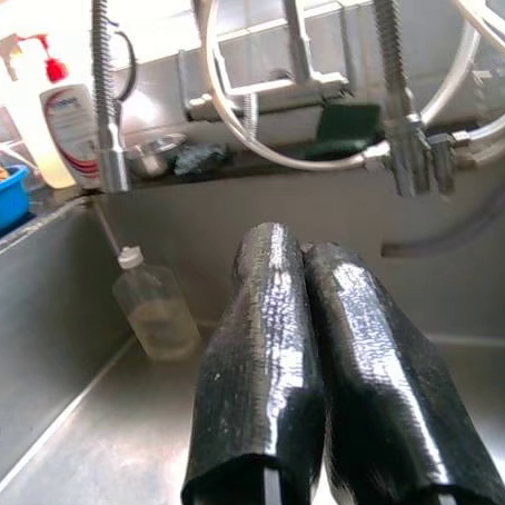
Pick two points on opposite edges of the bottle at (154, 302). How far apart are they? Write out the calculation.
Real span: about 8.0 cm
Opposite edges: (127, 317), (179, 290)
Span in pixels = sqrt((179 - 127)^2 + (317 - 290)^2) = 59 px
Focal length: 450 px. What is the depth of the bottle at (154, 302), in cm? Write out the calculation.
Depth = focal length * real span / span in pixels = 450 * 8.0 / 59 = 61.0 cm
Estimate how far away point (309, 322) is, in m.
0.066
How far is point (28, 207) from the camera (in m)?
0.563
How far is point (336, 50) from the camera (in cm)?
42.0
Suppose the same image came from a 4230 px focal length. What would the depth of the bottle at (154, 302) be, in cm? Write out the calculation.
Depth = focal length * real span / span in pixels = 4230 * 8.0 / 59 = 573.6 cm
